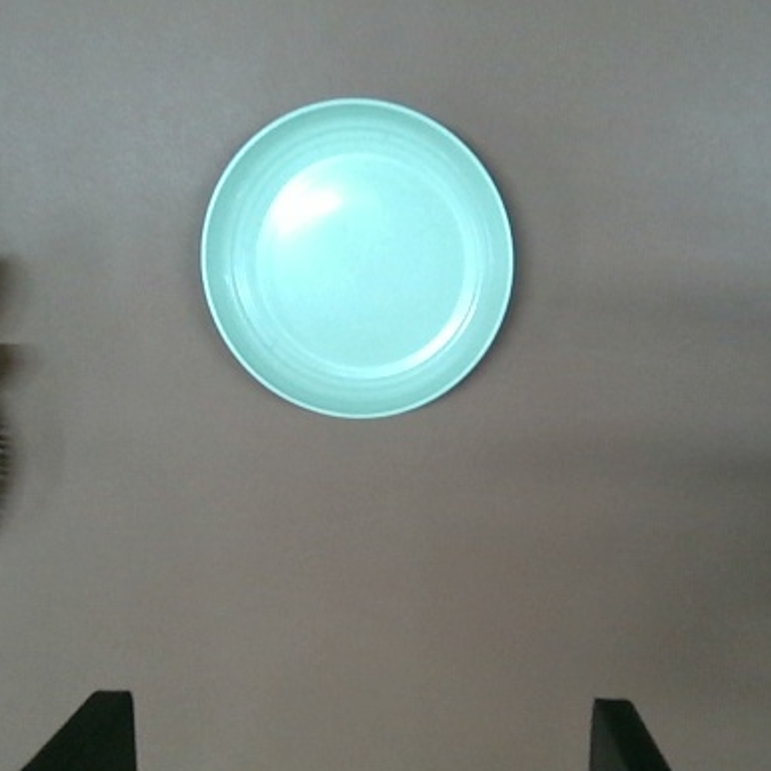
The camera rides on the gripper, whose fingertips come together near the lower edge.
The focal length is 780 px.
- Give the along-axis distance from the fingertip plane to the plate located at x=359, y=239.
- 35.8 centimeters more.
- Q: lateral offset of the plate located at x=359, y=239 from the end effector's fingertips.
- It's 2.5 centimeters left.
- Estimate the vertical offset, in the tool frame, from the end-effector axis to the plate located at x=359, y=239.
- The gripper should go 16.8 centimeters up.
